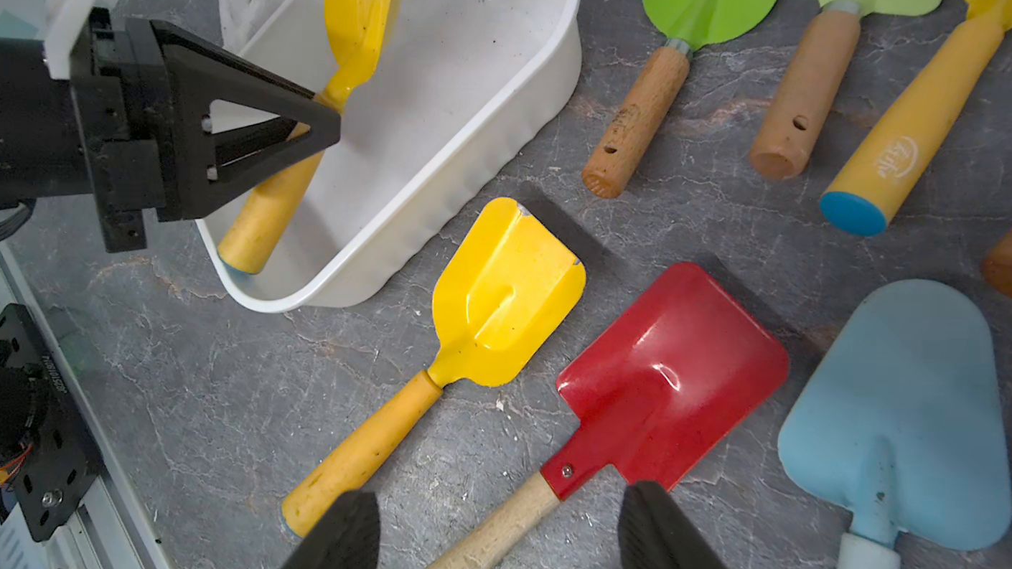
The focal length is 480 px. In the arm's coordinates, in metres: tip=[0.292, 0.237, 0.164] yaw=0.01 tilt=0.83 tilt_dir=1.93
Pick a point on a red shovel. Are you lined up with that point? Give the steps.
Red shovel: pixel (663, 379)
Where the gripper would land, going straight down: (609, 461)
Gap right in the image ≈ 0.027 m
Gap up in the image ≈ 0.035 m
Image right, in the arm's axes = (cos(yaw), sin(yaw)) = (cos(0.01), sin(0.01)) = (1.000, 0.010)
Image up, in the arm's axes = (-sin(yaw), cos(yaw)) = (-0.010, 1.000)
Move = gap right * image right + gap up * image up = 0.027 * (1.000, 0.010) + 0.035 * (-0.010, 1.000) = (0.027, 0.035) m
Goal = tip + move = (0.292, 0.237) + (0.027, 0.035) = (0.319, 0.272) m
Length of the move = sqrt(0.027^2 + 0.035^2) = 0.044 m
Lined up (within 0.02 m)? 0.044 >= 0.02, so no
